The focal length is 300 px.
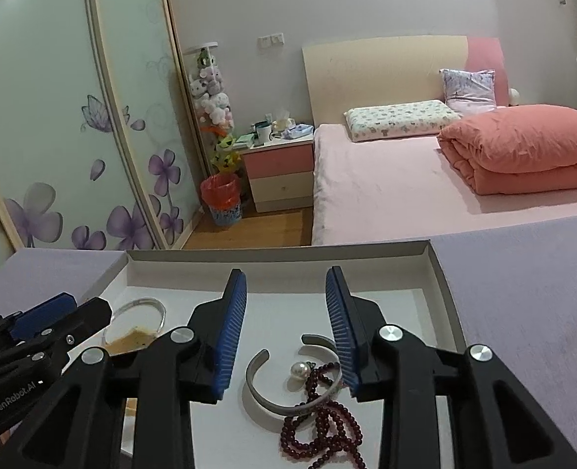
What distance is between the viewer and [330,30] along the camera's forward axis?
1.644 metres

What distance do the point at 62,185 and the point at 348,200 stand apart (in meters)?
1.107

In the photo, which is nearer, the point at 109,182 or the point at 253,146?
the point at 109,182

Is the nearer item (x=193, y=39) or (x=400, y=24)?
(x=400, y=24)

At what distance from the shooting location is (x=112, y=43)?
1134 mm

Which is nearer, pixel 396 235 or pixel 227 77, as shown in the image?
pixel 396 235

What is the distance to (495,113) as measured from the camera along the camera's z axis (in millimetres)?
941

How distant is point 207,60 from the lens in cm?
167.6

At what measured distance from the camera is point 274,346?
8.81 inches

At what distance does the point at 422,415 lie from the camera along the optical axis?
49 mm

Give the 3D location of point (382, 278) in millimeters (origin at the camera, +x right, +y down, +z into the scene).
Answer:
(82, 40, 258)

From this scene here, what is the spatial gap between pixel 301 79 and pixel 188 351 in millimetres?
2068

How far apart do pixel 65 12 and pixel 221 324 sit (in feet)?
5.054

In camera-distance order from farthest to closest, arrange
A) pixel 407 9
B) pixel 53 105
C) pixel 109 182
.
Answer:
pixel 407 9 > pixel 109 182 > pixel 53 105

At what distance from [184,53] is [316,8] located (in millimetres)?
962

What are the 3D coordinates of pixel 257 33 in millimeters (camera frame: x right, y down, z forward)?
(-207, -1322, 1705)

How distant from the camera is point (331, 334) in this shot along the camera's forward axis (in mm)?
224

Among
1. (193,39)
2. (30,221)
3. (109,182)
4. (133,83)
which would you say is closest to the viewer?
(30,221)

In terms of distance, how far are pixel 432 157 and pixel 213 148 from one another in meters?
1.456

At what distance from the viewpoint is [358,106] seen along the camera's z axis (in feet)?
5.979

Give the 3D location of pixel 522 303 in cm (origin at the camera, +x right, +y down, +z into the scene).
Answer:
(19.2, 6.4, 19.4)

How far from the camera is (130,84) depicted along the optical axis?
4.351 feet

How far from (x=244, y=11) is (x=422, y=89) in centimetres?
130.8
